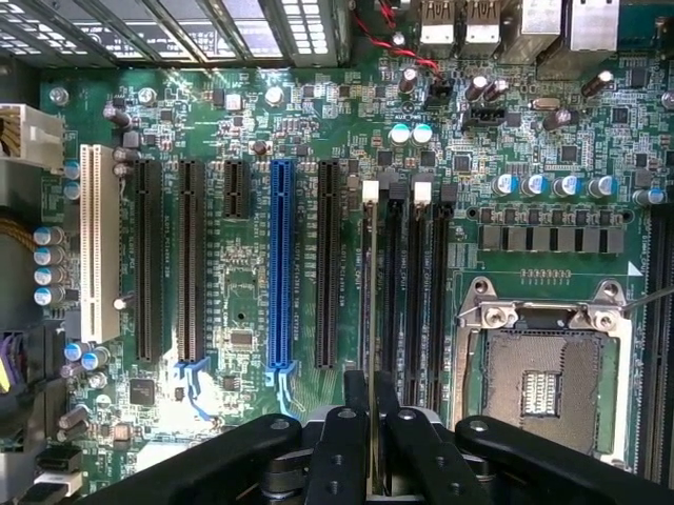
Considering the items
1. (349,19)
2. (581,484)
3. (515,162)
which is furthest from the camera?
(515,162)

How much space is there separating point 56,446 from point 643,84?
0.311 m

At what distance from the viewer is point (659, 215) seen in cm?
17.5

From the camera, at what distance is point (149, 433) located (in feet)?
0.640

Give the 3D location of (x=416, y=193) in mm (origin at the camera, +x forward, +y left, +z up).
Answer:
(165, -32, 26)

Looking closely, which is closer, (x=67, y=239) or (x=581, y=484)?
(x=581, y=484)

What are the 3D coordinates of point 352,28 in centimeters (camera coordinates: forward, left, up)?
(16.9, -0.7, 9.4)

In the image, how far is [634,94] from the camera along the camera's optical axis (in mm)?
175

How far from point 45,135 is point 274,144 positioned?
0.097 m

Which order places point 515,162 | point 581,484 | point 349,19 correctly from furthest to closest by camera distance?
point 515,162
point 349,19
point 581,484

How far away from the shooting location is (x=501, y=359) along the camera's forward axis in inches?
7.16

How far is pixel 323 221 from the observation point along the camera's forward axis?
7.14 inches

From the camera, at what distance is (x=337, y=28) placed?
0.151 meters

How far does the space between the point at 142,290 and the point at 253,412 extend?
0.075m

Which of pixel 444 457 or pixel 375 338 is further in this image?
pixel 375 338

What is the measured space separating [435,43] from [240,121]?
89 millimetres

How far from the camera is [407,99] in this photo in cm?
18.1

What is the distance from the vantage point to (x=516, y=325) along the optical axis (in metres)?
0.181

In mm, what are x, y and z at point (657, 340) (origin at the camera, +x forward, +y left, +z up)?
(175, -137, -35)

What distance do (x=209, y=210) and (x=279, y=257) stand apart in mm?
40

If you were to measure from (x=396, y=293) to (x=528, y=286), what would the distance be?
5.8 cm

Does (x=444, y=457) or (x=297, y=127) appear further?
(x=297, y=127)

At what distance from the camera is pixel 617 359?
0.181m
